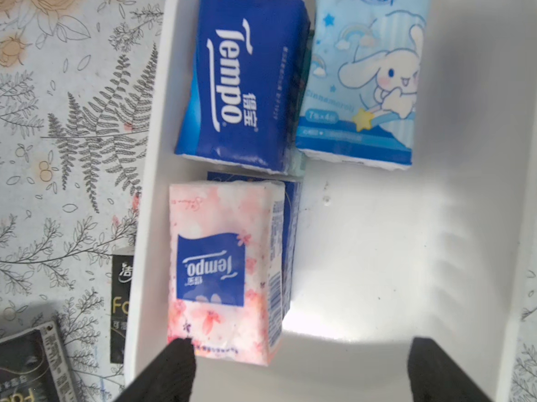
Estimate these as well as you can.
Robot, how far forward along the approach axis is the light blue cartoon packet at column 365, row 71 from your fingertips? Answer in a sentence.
Along the gripper's pointing direction, the light blue cartoon packet at column 365, row 71 lies ahead of the fingertips by 7.2cm.
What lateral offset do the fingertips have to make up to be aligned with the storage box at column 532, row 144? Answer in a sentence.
Laterally, the storage box at column 532, row 144 lies away from the gripper tips by 9.1cm right.
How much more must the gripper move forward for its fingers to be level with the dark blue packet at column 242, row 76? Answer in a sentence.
The remaining forward travel before the fingers are even with the dark blue packet at column 242, row 76 is 7.5cm.
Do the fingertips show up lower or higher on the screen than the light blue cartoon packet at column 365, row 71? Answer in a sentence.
The fingertips are lower in the 2D image.
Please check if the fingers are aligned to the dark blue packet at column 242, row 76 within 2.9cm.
No.
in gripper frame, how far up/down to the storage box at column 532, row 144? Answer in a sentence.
For the arm to point straight at the storage box at column 532, row 144, its up/down shift in the gripper's own frame is 4.5cm up.
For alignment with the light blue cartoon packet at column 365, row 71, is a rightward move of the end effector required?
Yes.
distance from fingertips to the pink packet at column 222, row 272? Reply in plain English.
Straight-line range from the fingertips to the pink packet at column 222, row 272: 5.4cm.
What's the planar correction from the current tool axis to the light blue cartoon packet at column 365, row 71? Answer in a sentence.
In the tool frame, pointing the fingers straight at the light blue cartoon packet at column 365, row 71 calls for a shift of 2.6cm right and 6.8cm up.
